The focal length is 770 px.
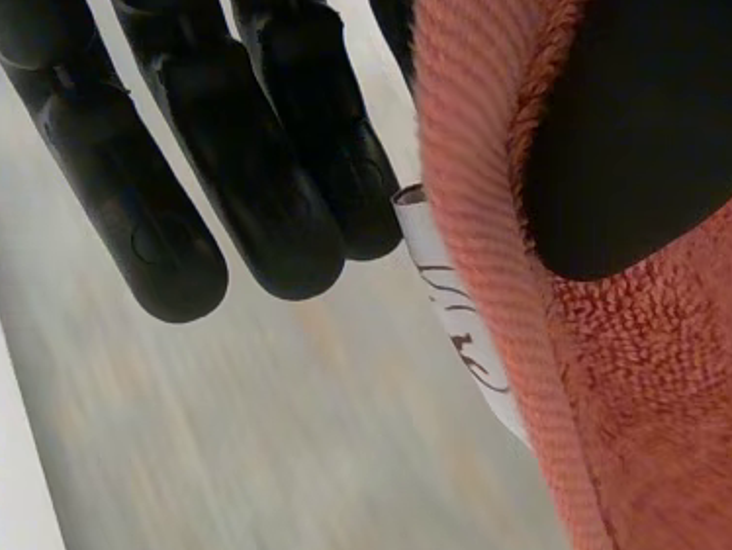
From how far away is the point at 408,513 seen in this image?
487 millimetres

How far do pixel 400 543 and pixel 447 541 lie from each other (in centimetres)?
3.0

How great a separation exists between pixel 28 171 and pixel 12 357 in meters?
0.174

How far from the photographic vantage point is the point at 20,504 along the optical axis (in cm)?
50.1

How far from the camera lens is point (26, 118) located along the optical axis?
0.705m

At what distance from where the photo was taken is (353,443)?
1.687 feet

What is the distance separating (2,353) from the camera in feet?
1.934

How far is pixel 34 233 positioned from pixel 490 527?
1.435 feet

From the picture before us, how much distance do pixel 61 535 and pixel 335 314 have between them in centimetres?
24.2

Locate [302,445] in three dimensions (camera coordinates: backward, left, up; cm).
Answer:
(-52.0, 4.3, -11.6)

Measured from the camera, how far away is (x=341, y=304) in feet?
1.839

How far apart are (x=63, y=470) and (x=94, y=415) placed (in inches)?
1.71

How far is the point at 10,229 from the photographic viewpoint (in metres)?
0.652

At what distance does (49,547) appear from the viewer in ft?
1.655

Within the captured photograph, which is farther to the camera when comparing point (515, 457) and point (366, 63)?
point (366, 63)

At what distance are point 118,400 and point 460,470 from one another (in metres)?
0.255

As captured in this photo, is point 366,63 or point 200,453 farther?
point 366,63

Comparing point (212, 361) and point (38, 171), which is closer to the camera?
point (212, 361)

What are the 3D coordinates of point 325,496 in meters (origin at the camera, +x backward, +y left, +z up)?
(-0.502, 0.026, -0.146)

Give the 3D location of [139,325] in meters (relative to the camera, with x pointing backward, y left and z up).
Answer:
(-0.587, 0.171, -0.039)

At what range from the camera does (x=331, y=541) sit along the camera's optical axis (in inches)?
19.24
